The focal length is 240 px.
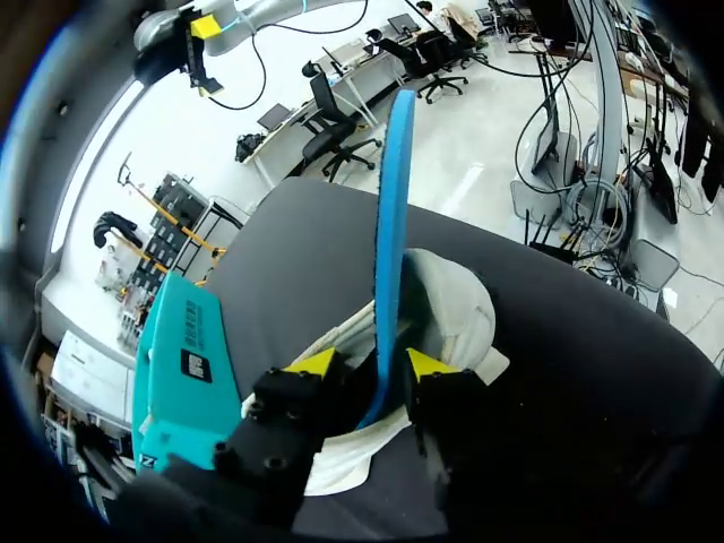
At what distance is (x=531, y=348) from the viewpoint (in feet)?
0.500

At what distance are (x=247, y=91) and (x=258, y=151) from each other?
0.968 meters

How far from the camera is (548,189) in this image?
2.041 ft

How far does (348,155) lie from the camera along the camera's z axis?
2.092 metres

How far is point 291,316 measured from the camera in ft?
1.093

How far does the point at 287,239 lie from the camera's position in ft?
1.522

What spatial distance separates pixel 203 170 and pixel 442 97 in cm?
296.7

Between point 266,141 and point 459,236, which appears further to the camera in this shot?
point 266,141

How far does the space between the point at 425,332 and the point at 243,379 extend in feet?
1.144

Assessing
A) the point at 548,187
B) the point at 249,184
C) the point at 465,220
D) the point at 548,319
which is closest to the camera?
the point at 548,319

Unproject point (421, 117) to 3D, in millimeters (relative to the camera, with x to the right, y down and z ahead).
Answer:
(574, -1583, 2132)

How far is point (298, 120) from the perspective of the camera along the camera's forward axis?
7.082 ft

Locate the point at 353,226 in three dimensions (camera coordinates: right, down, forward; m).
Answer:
(-0.021, -0.060, 0.363)

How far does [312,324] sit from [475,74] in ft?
11.886

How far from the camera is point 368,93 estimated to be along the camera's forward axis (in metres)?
2.884

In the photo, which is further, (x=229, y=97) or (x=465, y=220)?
(x=229, y=97)

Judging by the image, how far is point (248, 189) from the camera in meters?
2.654
